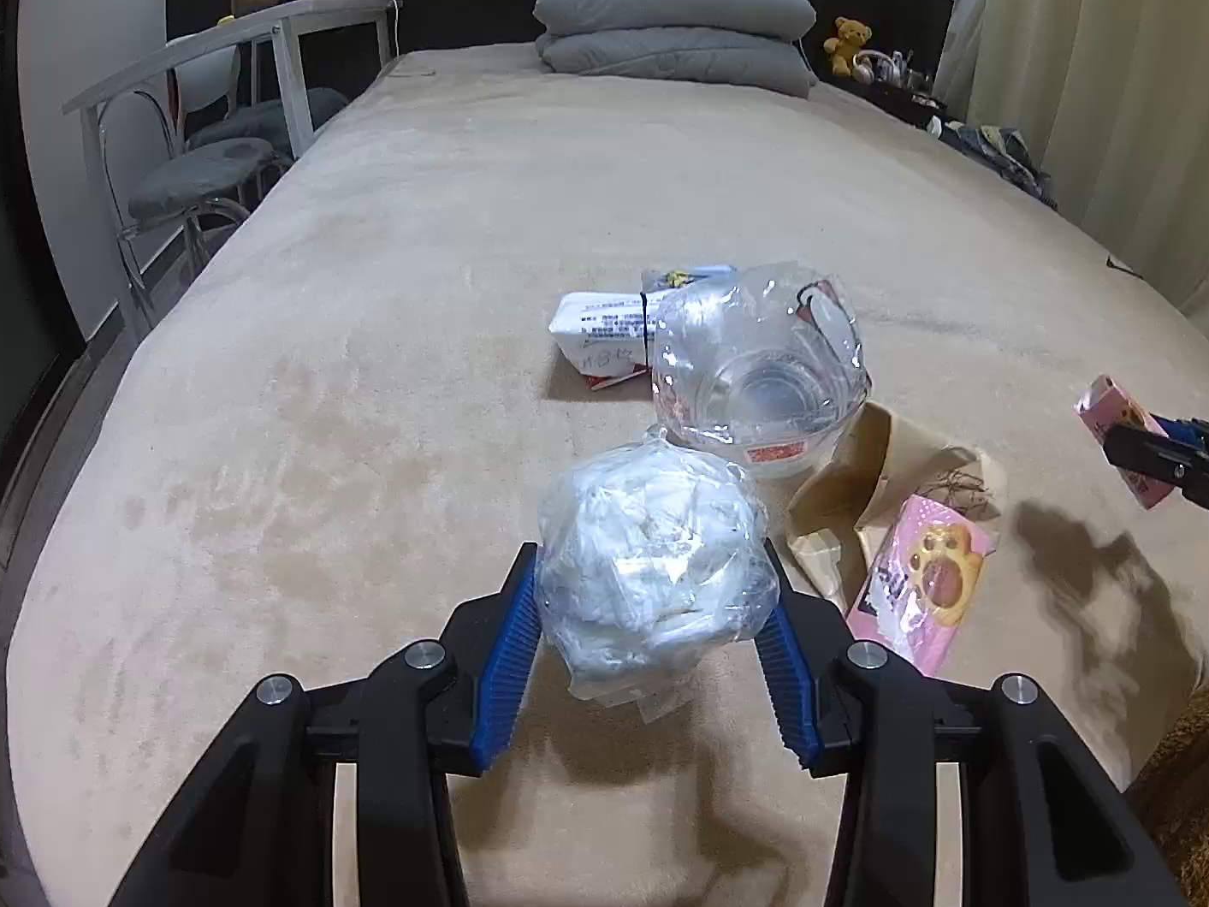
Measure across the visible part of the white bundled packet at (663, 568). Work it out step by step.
Real size ≈ 4.4 cm
Edge pixels: (543, 624), (766, 521)
Size in the image = sqrt((766 - 543)^2 + (624 - 521)^2) = 246 px
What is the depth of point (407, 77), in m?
0.910
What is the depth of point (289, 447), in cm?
19.6
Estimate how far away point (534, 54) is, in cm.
118.4
